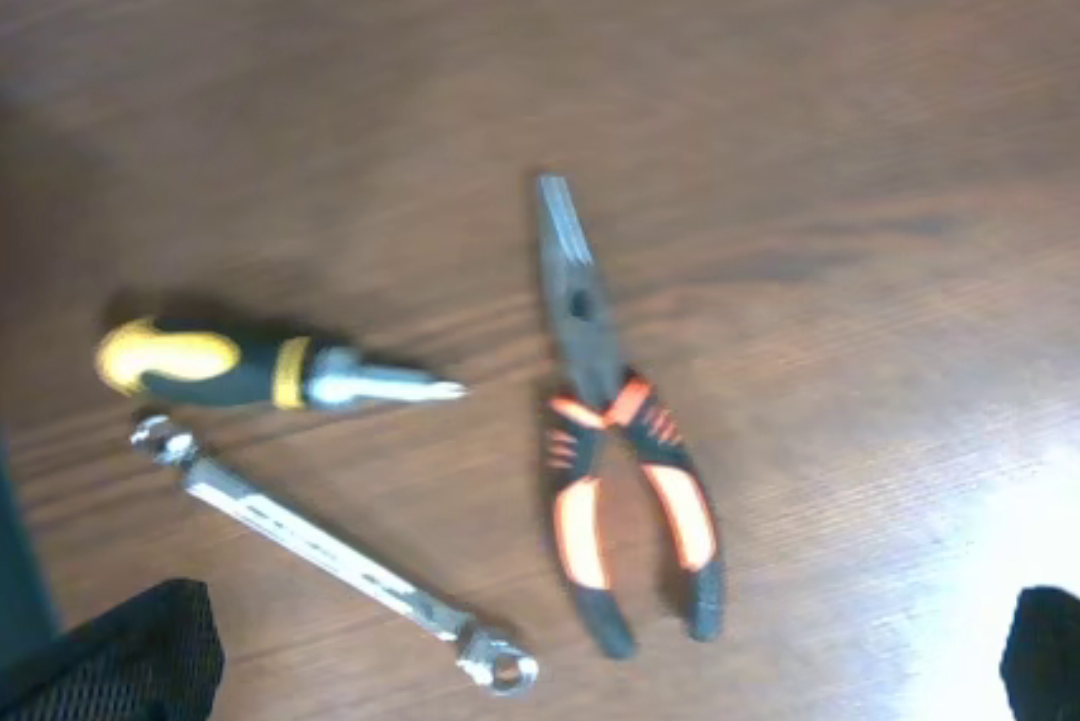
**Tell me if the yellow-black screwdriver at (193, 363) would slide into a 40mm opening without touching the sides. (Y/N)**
Y

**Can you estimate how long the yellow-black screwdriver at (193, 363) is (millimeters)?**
123mm

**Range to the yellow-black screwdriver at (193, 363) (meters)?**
0.268m

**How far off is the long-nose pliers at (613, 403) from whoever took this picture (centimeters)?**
27.9cm

